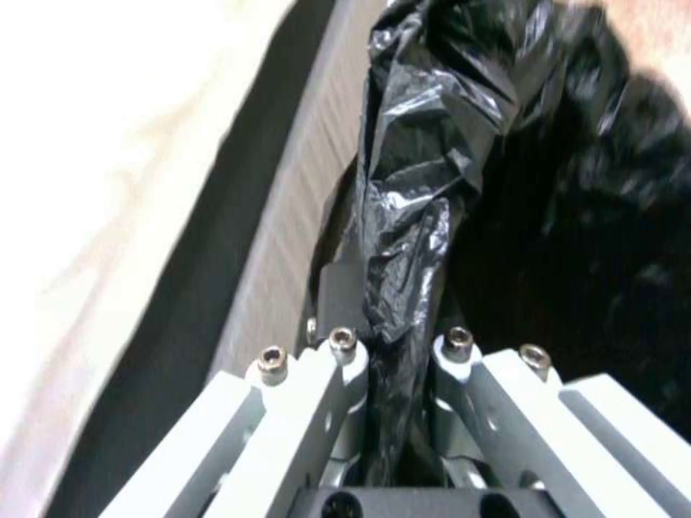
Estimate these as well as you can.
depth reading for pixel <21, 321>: 0.18 m
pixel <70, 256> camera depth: 0.21 m
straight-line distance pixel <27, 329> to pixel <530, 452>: 0.24 m
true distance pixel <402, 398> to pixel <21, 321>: 0.21 m
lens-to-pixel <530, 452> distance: 0.07 m
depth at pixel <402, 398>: 0.10 m
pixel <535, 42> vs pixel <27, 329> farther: pixel <27, 329>
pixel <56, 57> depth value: 0.20 m
